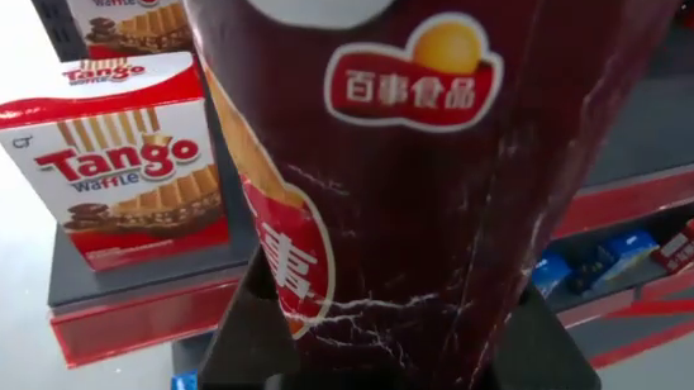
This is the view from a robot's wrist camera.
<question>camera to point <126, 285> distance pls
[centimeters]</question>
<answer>About 28.3 centimeters from the camera.</answer>
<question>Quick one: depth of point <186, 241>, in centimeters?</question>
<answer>I'd say 29.9 centimeters.</answer>
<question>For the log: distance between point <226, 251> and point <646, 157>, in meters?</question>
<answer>Just about 0.489 meters.</answer>
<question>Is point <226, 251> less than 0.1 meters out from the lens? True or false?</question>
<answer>false</answer>
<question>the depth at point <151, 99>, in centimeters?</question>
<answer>The camera is 21.9 centimeters from point <151, 99>.</answer>
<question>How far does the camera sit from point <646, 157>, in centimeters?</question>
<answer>It's roughly 49.7 centimeters from the lens.</answer>
